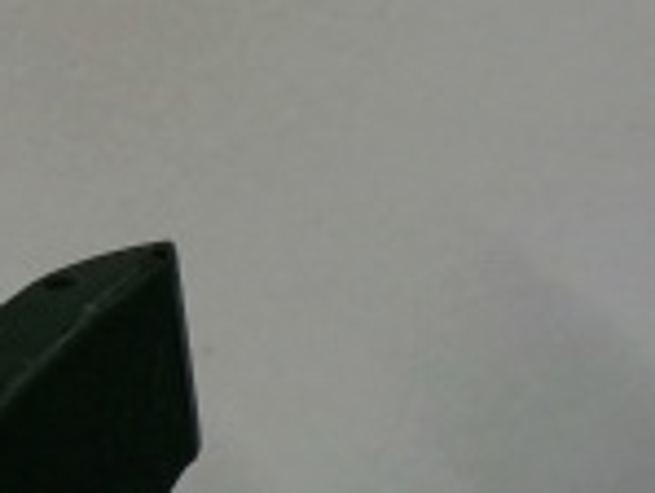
pixel column 296, row 349 distance to camera: 6.1 in
pixel column 213, row 94 depth: 7.7 in
pixel column 622, row 204 or pixel column 15, row 33 farther away: pixel column 15, row 33
